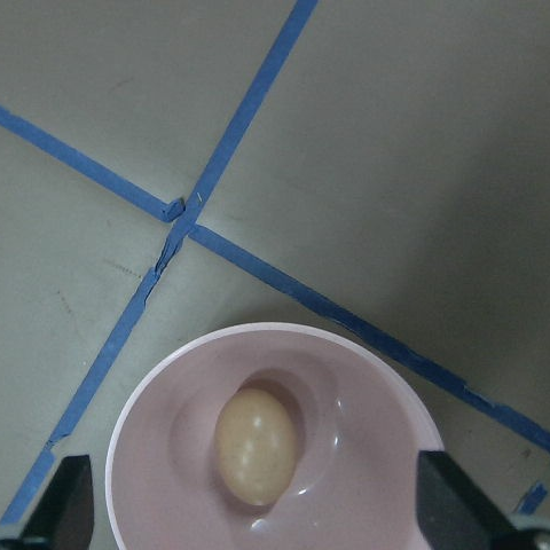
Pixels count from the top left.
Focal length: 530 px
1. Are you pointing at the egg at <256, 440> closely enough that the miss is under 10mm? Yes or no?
No.
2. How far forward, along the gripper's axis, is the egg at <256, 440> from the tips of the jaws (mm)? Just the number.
93
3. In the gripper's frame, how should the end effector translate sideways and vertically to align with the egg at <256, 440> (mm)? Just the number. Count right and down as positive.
10, 32
